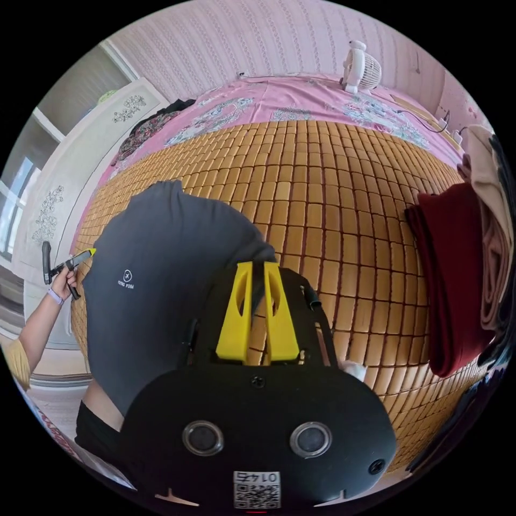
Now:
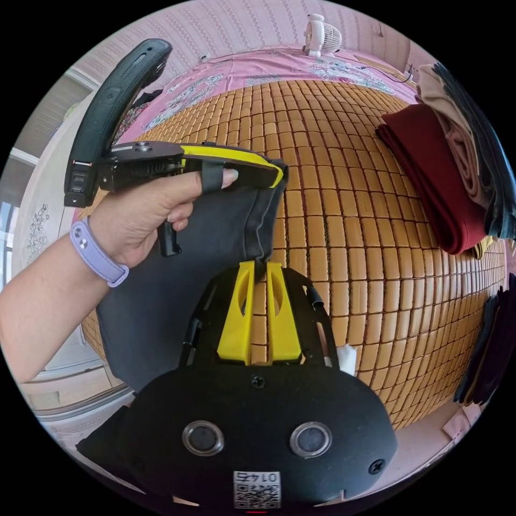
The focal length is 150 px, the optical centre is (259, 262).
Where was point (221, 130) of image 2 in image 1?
[231, 177]
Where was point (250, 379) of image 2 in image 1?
on the gripper
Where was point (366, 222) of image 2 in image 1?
[357, 338]
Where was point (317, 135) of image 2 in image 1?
[335, 212]
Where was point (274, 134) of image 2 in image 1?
[285, 200]
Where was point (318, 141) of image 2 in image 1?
[334, 221]
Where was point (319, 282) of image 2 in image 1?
hidden
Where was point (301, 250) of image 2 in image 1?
hidden
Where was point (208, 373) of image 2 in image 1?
on the gripper
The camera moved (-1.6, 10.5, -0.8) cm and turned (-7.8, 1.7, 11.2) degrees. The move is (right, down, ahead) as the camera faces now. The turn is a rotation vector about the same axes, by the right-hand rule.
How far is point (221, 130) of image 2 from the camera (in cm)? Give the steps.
Match in image 1: (231, 177)
Lens distortion: too large to triangulate
Depth by eye: about 25.5 cm
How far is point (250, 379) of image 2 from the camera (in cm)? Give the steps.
Match in image 1: it moves with the camera, so can't triangulate
Depth by eye: about 4.4 cm
